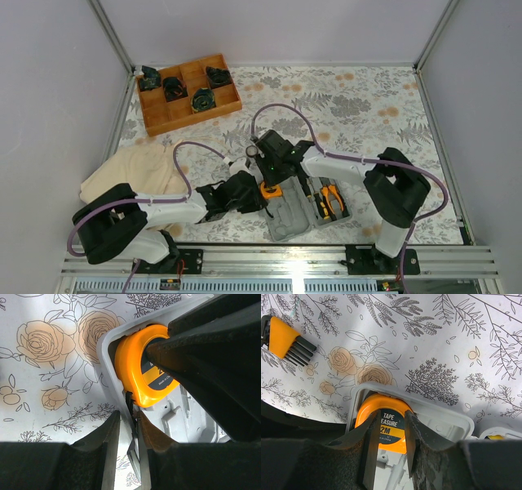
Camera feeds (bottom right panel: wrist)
> how far is it the orange tape measure at (383, 424) to the point at (484, 336)
About 4.8 inches.
> Tell me the distance from the viewpoint to the orange tape measure at (383, 424).
About 6.1 inches.
> Find the depth of the point at (392, 336).
About 6.0 inches.
